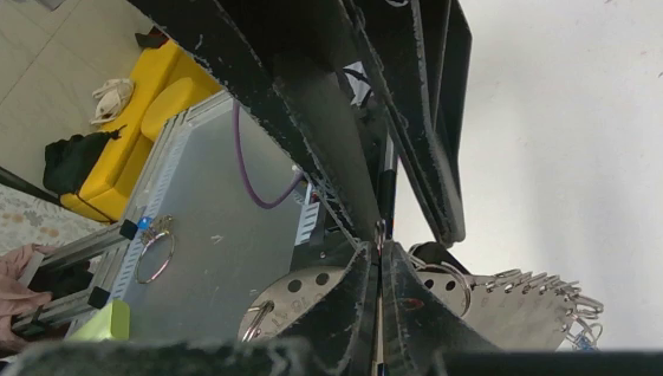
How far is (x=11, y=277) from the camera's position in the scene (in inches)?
37.55

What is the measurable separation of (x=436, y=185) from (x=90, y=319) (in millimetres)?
785

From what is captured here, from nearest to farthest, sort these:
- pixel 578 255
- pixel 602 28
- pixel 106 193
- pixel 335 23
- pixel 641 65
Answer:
1. pixel 335 23
2. pixel 578 255
3. pixel 641 65
4. pixel 602 28
5. pixel 106 193

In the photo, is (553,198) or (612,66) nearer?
(553,198)

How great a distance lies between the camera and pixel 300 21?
149mm

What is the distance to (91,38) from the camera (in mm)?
2946

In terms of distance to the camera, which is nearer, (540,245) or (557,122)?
(540,245)

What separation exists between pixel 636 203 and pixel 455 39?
286 mm

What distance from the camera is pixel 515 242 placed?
41.9 cm

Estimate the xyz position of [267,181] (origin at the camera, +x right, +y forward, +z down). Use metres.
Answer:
(-0.086, 0.720, -0.009)

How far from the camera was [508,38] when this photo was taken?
1.897ft

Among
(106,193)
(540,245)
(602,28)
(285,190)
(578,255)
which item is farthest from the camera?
(106,193)

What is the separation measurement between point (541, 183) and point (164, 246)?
1.873 ft

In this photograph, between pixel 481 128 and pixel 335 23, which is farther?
pixel 481 128

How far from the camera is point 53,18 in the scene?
2.795m

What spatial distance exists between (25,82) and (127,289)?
89.14 inches

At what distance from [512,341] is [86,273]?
2.954 feet

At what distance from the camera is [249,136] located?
0.832m

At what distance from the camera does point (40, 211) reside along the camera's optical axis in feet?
7.898

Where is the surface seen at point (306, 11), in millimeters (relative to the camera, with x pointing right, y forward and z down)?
(-7, 146, -50)

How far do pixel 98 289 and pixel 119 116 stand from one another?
2102 millimetres

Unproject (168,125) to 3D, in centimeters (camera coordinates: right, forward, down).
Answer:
(-33.0, 108.6, -12.7)

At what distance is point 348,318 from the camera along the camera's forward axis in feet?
0.291
